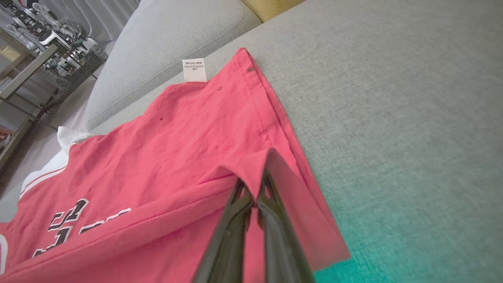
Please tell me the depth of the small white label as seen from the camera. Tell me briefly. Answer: That's 22.5cm.
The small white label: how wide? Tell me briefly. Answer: Around 2.5cm, I'd say.
